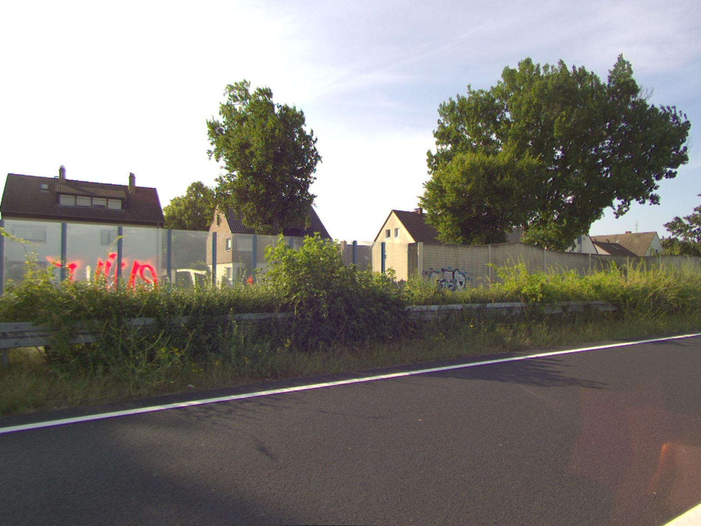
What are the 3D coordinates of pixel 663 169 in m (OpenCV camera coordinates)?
(25.46, -7.32, 36.41)

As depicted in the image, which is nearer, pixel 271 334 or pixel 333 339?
pixel 271 334

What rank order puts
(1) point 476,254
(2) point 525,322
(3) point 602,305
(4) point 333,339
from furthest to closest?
(1) point 476,254 → (3) point 602,305 → (2) point 525,322 → (4) point 333,339

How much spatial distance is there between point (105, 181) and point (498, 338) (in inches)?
1595

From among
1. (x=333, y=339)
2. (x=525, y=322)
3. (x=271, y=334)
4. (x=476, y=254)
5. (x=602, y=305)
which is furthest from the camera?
(x=476, y=254)

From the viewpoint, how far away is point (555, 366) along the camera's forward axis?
6826 millimetres

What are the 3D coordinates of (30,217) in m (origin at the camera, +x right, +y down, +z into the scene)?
(-24.77, -3.37, 32.26)

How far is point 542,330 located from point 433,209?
25792 millimetres

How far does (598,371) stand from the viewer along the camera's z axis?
6.50m

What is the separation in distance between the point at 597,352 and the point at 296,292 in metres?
5.63

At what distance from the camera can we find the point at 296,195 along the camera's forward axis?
26434 mm

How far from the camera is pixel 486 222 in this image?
112ft

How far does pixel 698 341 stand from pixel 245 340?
31.4 feet

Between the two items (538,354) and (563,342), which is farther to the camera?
(563,342)

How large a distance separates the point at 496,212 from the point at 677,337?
2413 centimetres

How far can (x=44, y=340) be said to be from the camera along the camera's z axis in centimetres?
529

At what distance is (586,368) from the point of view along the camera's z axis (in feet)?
22.0

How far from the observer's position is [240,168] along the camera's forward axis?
2482 centimetres

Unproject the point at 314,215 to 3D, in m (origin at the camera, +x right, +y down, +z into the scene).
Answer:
(-4.10, -5.20, 48.81)

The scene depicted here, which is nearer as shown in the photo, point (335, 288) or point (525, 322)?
point (335, 288)

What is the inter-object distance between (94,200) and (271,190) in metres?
20.0

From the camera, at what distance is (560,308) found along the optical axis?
11707 millimetres

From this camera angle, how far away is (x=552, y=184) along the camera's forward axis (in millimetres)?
38238
